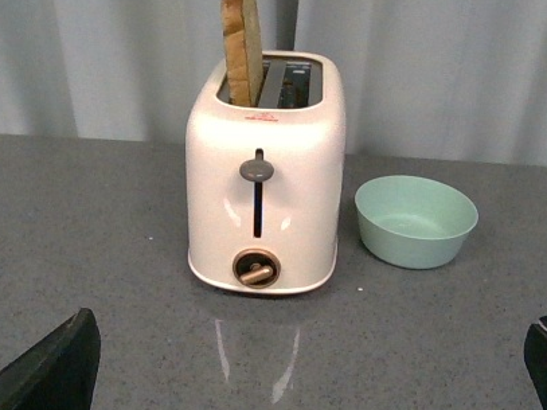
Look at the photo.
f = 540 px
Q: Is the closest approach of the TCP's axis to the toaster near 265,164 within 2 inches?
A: No
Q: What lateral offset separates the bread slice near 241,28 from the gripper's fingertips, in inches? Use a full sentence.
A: Relative to the jaws, the side-to-side position of the bread slice near 241,28 is 0.9 inches left.
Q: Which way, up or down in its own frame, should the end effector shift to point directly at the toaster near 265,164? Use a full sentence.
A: In the tool frame, pointing straight at the toaster near 265,164 requires the gripper to move down.
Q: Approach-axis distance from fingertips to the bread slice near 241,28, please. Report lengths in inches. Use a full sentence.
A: The along-axis distance from the fingertips to the bread slice near 241,28 works out to 14.5 inches.
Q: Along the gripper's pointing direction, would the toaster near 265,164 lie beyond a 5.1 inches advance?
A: Yes
